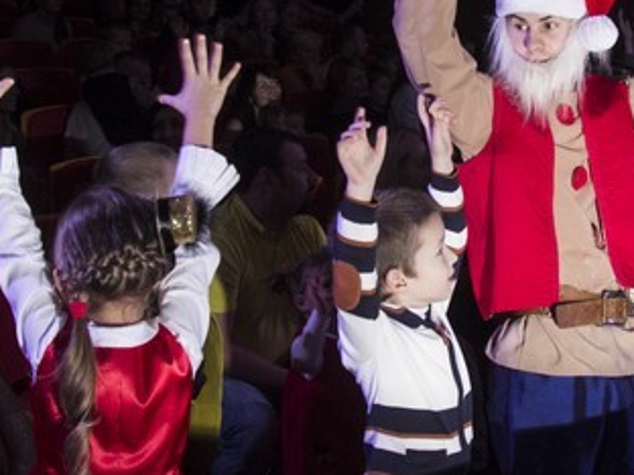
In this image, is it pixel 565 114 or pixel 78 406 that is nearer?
pixel 78 406

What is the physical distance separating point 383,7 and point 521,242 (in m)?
8.35

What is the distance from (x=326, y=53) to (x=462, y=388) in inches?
242

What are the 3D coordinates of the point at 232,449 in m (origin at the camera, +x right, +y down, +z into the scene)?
(-0.19, 0.48, 3.10)

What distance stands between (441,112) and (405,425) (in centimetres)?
52

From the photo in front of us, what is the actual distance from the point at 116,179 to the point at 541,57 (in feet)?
2.67

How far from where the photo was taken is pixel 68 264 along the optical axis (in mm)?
1926

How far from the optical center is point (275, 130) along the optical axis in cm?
340

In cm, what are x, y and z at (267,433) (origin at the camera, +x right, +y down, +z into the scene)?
(-11, 45, 310)

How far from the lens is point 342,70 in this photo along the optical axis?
596 cm

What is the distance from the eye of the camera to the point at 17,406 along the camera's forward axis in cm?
258

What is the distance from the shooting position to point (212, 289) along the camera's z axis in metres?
3.02

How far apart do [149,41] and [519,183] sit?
4662mm

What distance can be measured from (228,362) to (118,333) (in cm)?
129

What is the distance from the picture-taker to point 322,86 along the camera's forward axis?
6.65m

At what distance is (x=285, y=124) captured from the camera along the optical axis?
446 cm

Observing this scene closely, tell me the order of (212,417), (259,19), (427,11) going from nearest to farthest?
(427,11)
(212,417)
(259,19)

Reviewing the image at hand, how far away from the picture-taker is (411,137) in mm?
4341

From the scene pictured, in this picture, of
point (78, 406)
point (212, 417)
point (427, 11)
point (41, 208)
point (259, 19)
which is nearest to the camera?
point (78, 406)

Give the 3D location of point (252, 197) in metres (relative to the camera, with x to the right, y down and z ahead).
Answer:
(-0.15, -0.10, 3.31)

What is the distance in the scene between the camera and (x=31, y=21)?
746 centimetres

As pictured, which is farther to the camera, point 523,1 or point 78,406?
point 523,1

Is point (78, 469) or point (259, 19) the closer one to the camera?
point (78, 469)
